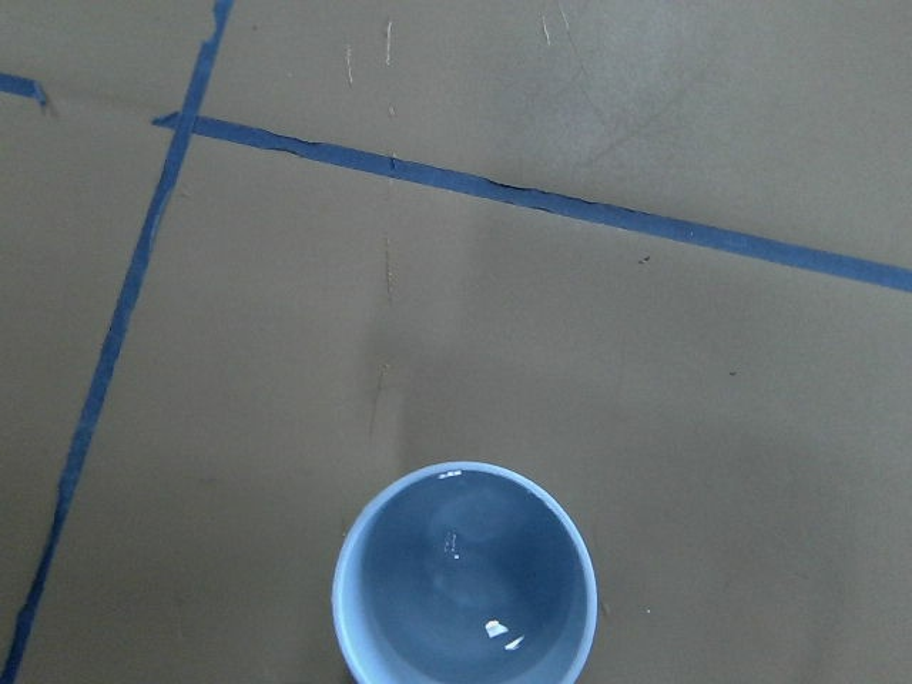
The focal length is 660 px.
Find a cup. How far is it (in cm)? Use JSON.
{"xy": [463, 584], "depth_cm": 28.0}
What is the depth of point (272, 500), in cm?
30.9
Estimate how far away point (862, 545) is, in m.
0.283
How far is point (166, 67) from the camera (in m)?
0.343
